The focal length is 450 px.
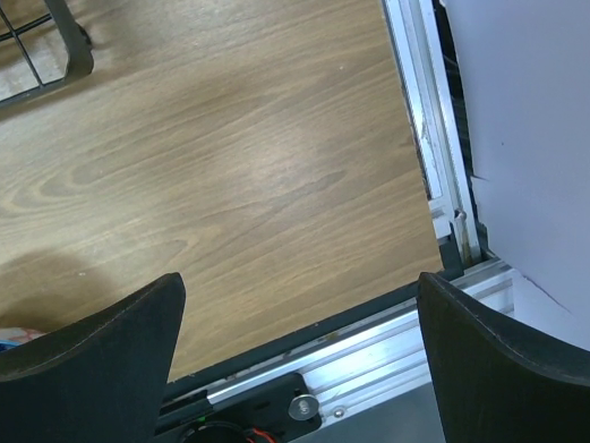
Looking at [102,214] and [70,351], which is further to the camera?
[102,214]

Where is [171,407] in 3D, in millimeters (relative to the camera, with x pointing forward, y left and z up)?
(408, 112, -169)

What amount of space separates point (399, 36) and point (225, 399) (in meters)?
0.342

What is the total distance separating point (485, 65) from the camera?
34.5 cm

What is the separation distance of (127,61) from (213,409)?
299mm

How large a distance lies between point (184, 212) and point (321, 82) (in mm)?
142

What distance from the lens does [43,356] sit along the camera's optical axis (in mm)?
85

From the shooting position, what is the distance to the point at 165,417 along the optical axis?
40.5cm

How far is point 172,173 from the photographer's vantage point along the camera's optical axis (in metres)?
0.332

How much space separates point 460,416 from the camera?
103 millimetres

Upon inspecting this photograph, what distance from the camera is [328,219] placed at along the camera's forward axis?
1.199 feet

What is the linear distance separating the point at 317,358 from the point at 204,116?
240 millimetres

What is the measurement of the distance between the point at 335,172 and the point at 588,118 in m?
0.174

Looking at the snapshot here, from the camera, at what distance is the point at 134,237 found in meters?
0.343

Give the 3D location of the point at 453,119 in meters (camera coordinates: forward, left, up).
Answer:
(0.402, -0.146, 0.094)

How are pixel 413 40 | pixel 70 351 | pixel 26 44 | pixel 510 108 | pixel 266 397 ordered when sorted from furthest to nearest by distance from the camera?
pixel 266 397 > pixel 413 40 > pixel 510 108 > pixel 26 44 > pixel 70 351

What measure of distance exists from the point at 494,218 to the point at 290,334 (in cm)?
22.0

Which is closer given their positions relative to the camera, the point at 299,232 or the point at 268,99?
the point at 268,99

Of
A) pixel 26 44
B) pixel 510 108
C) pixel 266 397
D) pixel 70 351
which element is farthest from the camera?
pixel 266 397

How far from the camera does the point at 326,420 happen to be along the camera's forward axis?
0.436m

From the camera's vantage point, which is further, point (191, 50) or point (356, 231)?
point (356, 231)

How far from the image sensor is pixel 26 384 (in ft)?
0.235

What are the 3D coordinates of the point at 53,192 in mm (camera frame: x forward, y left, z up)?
(322, 171, 21)
